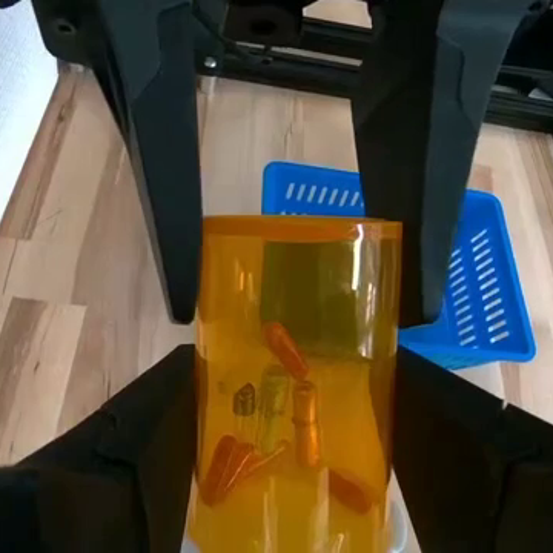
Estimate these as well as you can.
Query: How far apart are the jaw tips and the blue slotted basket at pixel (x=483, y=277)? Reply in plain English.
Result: The gap from the gripper tips to the blue slotted basket at pixel (x=483, y=277) is around 24.7 cm.
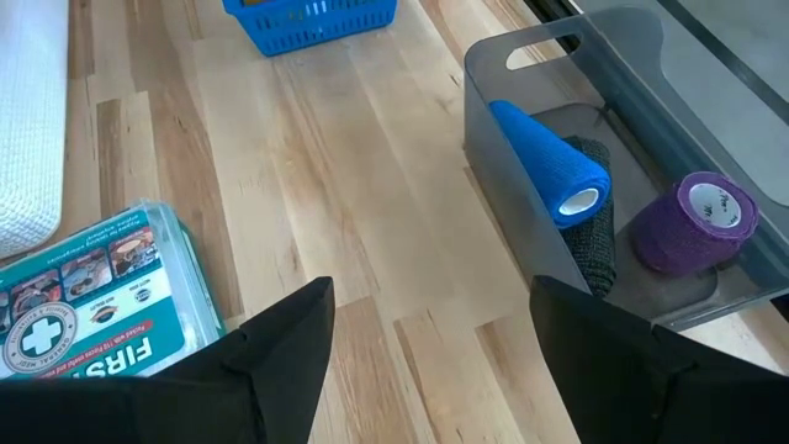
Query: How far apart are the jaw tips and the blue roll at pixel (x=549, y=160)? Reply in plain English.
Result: The gap from the gripper tips to the blue roll at pixel (x=549, y=160) is around 14.7 cm.
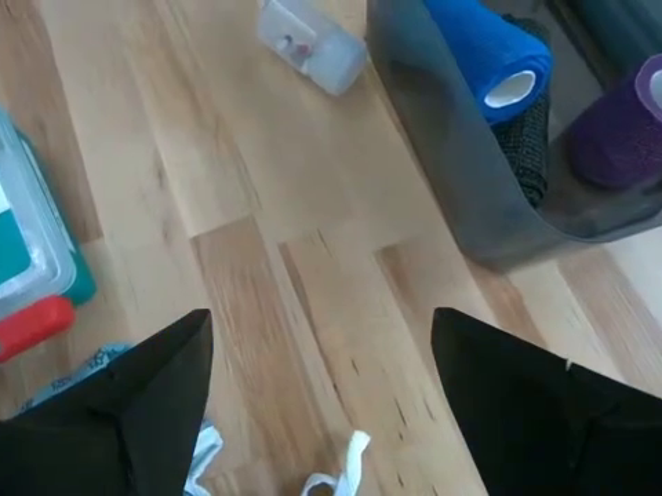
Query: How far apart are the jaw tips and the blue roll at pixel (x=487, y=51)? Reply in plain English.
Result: The gap from the gripper tips to the blue roll at pixel (x=487, y=51) is around 15.1 cm.
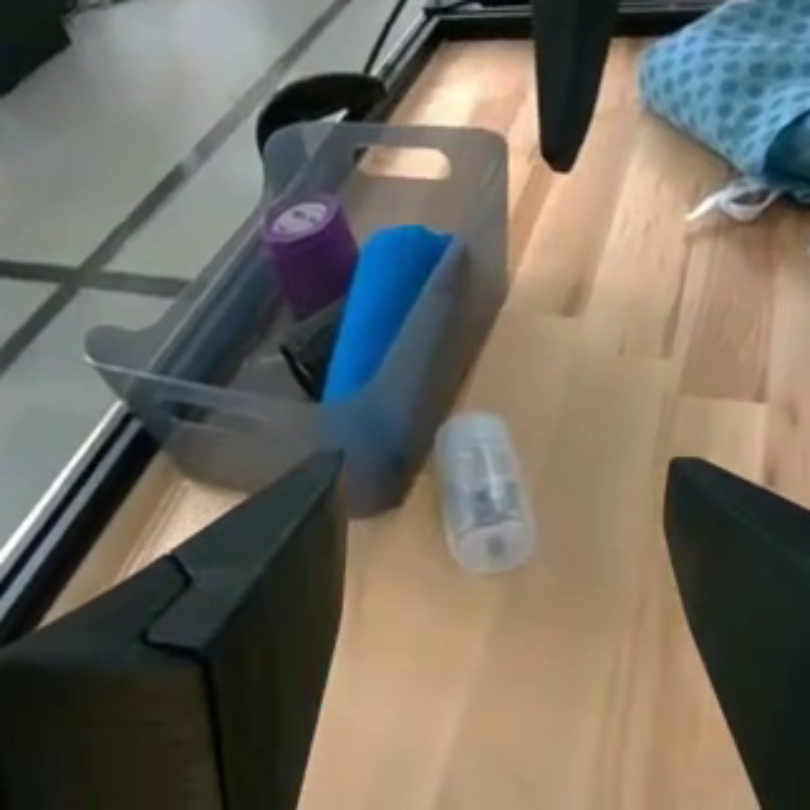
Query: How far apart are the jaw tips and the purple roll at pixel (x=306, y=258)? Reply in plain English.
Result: The gap from the gripper tips to the purple roll at pixel (x=306, y=258) is around 33.0 cm.
